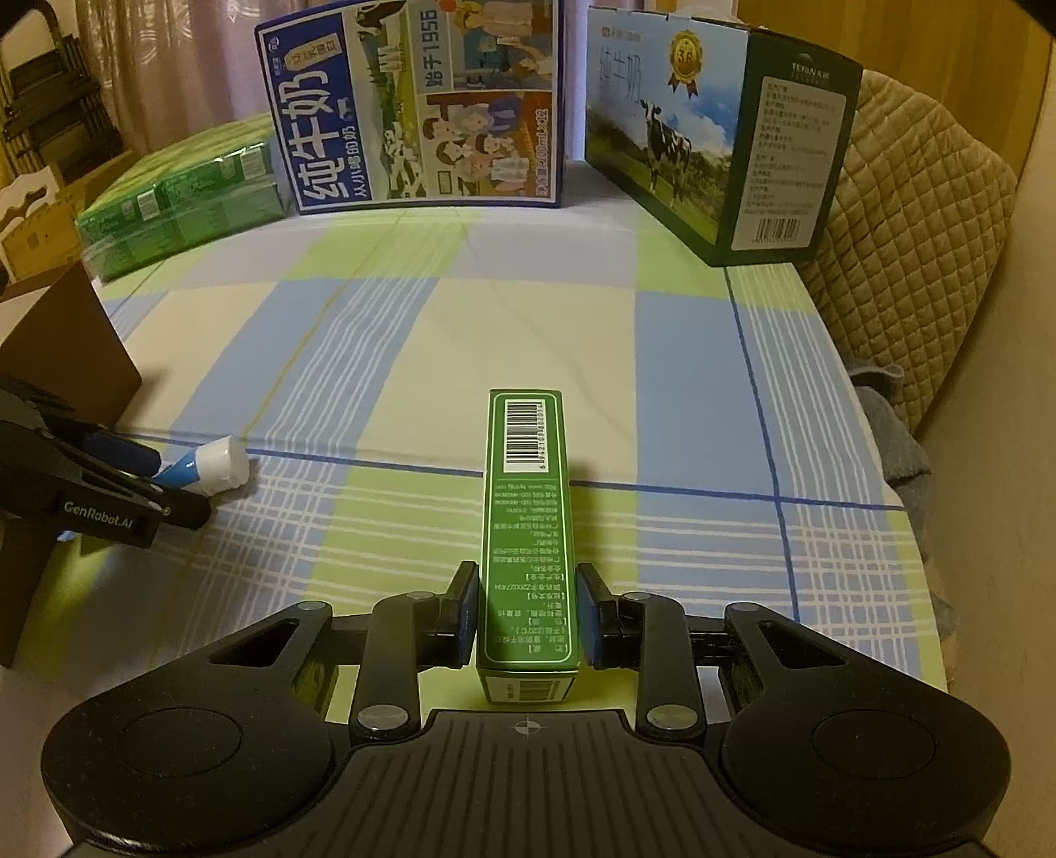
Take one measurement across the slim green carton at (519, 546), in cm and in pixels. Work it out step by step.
True size ≈ 2.5 cm
Edges: (482, 546), (572, 546)
Apparent size = 572 - 482 = 90 px
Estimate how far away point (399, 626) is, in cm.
8.4
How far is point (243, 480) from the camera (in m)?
0.235
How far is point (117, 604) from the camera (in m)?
0.189
